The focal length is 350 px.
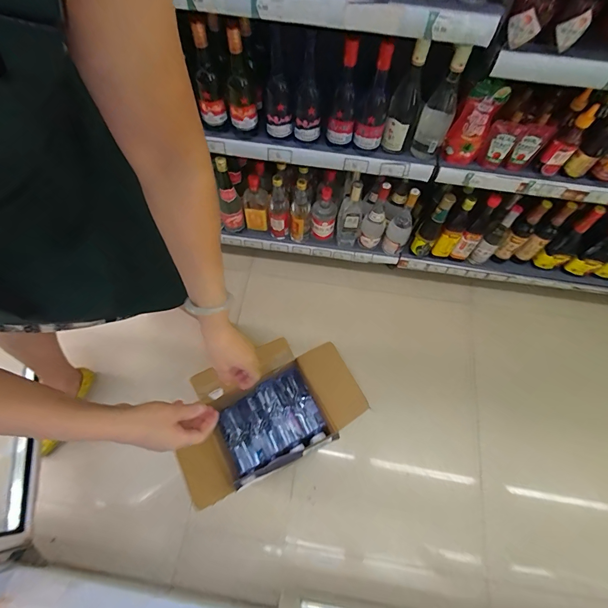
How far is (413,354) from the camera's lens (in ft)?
3.891

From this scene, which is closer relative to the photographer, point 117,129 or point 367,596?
point 117,129

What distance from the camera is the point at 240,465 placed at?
0.833m

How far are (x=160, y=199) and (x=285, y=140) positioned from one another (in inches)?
23.08

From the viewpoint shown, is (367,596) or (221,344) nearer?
(221,344)

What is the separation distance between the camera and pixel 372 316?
1245mm

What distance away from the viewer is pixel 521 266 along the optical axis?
3.962 ft

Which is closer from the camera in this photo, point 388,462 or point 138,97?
point 138,97

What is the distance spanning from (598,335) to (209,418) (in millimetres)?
1495

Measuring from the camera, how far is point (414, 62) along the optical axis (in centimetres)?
72.5

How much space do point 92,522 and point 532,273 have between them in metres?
1.609

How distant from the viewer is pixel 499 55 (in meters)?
0.647

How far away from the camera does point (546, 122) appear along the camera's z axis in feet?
2.649

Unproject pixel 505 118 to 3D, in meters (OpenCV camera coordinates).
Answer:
(0.483, -0.444, 0.837)

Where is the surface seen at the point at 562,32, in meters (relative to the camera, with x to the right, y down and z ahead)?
(0.455, -0.477, 0.614)

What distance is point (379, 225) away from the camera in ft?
3.568

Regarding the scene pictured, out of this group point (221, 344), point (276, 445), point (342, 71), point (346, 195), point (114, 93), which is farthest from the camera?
point (346, 195)

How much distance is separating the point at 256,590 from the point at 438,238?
3.639ft

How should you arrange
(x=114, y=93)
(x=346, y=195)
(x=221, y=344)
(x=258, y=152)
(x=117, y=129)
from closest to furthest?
(x=114, y=93)
(x=117, y=129)
(x=221, y=344)
(x=258, y=152)
(x=346, y=195)

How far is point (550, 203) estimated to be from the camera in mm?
968

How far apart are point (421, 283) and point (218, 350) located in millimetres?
929

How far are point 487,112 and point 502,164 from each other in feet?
0.520

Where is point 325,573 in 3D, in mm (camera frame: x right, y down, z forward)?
(55, 686, 888)
